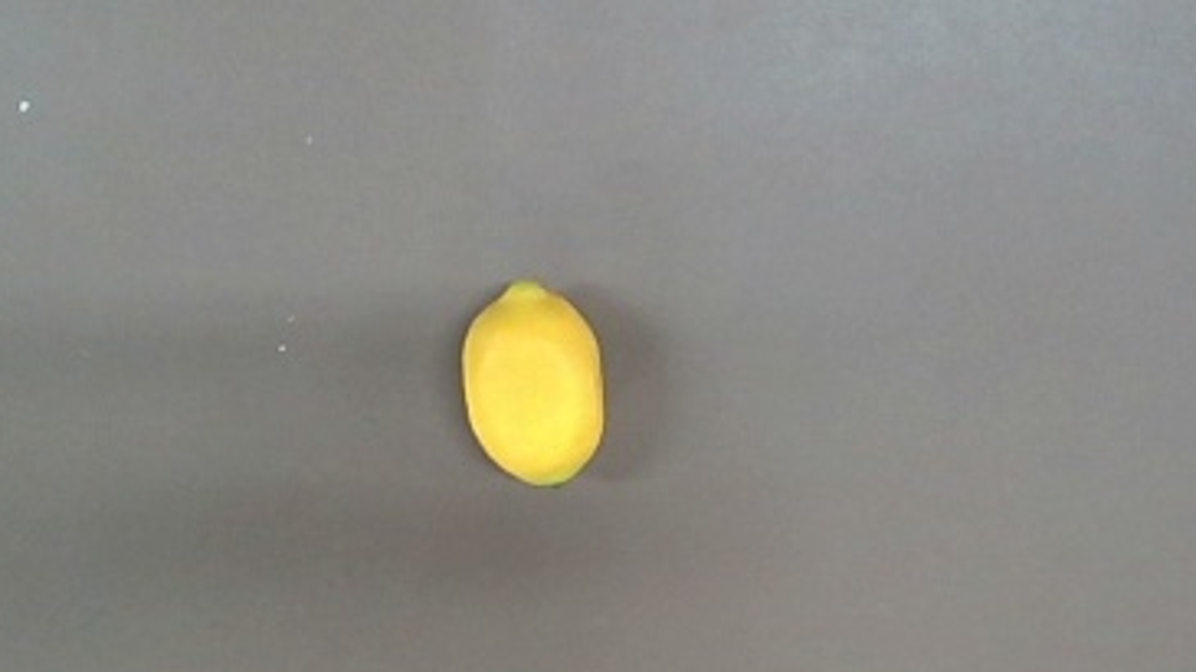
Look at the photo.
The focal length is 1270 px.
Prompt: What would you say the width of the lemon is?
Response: 61 mm

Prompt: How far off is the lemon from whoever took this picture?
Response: 546 mm

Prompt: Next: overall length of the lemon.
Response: 88 mm

